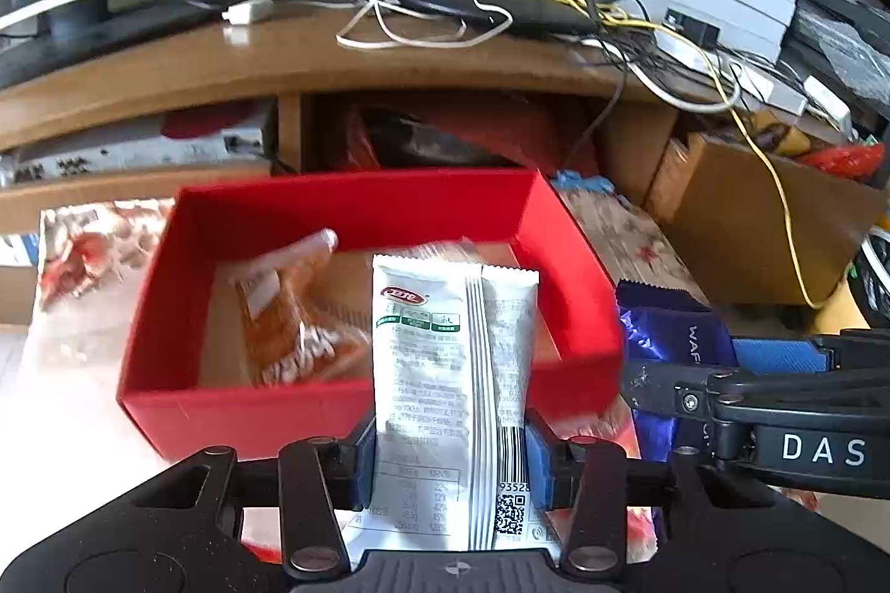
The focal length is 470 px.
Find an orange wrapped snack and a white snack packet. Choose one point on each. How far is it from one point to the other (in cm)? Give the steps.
Orange wrapped snack: at (295, 321), depth ≈ 26.6 cm
White snack packet: at (452, 353), depth ≈ 14.2 cm
Difference in the image plane ≈ 9.4 cm
Depth difference = 26.6 - 14.2 = 12.4 cm
Straight-line distance = √(difference in the image plane² + depth difference²) = √(9.4² + 12.4²) = 15.6 cm
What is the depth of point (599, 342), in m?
0.291
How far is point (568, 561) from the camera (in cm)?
6.0
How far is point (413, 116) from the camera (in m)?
0.449
